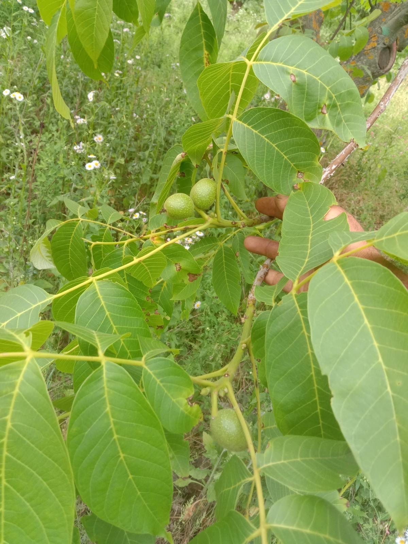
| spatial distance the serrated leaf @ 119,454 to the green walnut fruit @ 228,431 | 120 mm. |
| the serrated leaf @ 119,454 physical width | 57 mm. |
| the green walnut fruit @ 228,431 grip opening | 24 mm. |
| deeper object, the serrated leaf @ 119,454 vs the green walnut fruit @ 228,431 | The green walnut fruit. |
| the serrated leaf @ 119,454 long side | 101 mm. |
